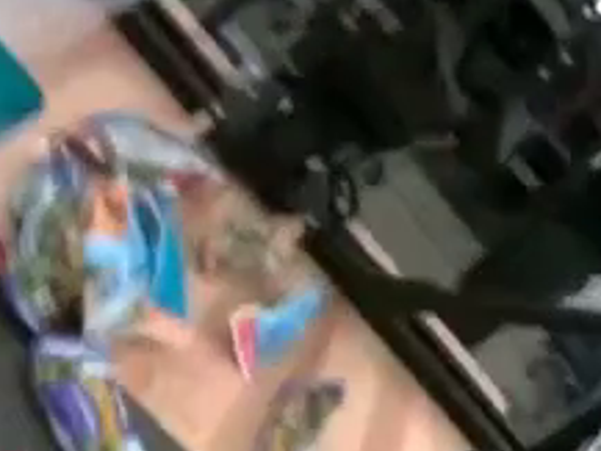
What's the camera's distance to pixel (372, 65)?

I'd estimate 57.1 centimetres.

How far apart, point to point, are pixel (328, 125) and pixel (18, 231)?

My estimate is 33.8 centimetres.

Of pixel (433, 45) and pixel (328, 125), which lies nearer to the camera?

Pixel (433, 45), I think.

